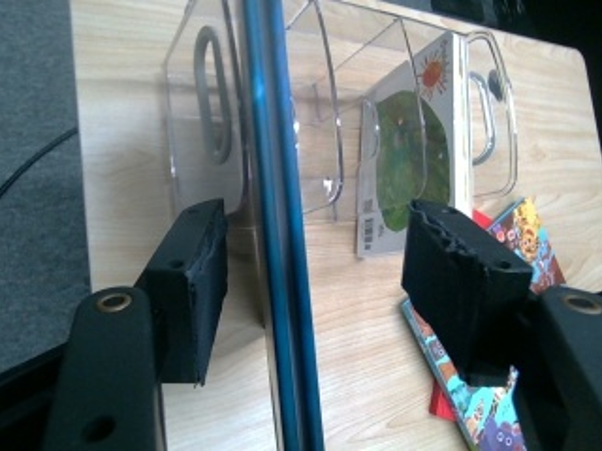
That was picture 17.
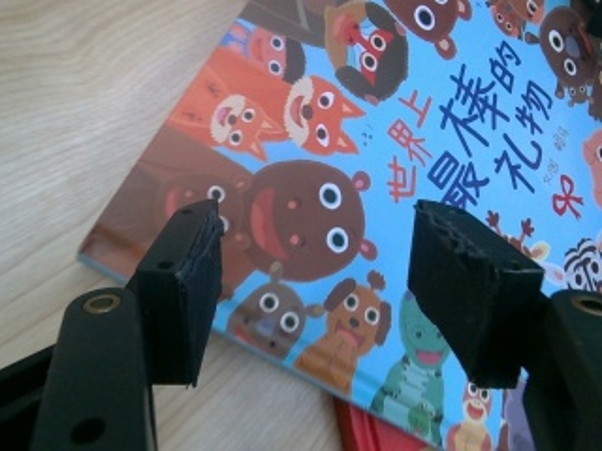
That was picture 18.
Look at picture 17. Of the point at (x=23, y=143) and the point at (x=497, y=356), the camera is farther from the point at (x=23, y=143).
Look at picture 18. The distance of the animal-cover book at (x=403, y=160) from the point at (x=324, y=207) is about 4.3 centimeters.
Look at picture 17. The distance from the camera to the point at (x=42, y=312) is 81.1 centimeters.
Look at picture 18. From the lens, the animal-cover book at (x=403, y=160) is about 16.5 centimeters away.
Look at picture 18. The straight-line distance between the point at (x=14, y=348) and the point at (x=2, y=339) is 0.4 centimeters.
